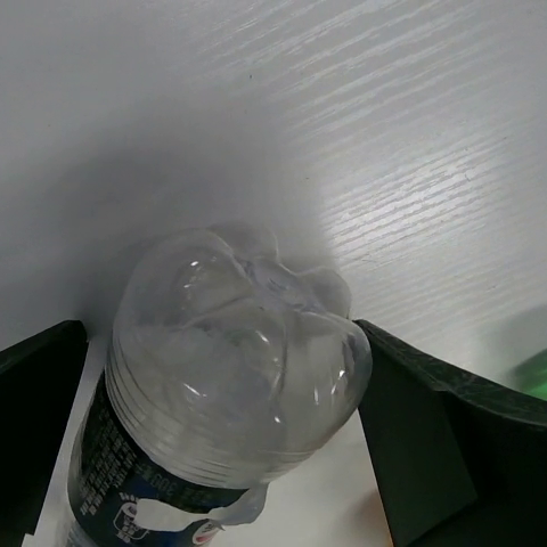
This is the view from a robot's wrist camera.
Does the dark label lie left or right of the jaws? Left.
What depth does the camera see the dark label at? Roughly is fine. Approximately 114 millimeters.
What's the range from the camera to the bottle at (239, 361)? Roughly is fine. Approximately 103 millimeters.
